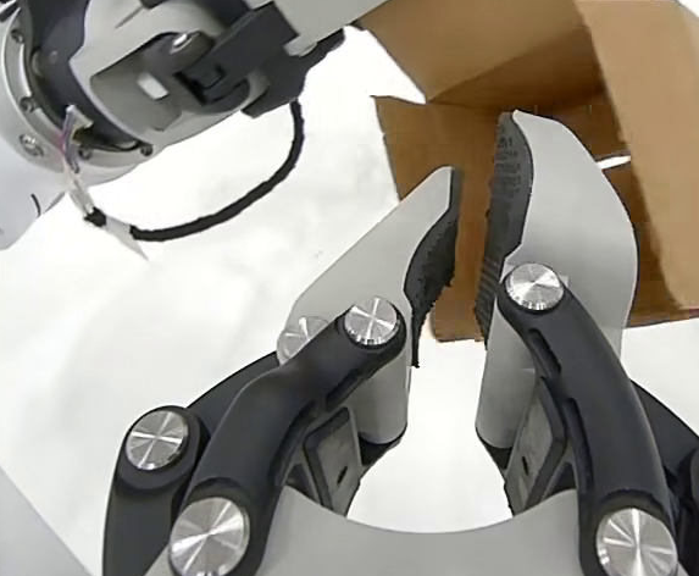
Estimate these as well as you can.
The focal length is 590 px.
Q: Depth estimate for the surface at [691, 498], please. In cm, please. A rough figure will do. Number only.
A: 7
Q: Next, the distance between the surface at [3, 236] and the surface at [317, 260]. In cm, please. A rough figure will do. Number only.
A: 17
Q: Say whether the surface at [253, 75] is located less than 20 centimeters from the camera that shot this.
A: Yes
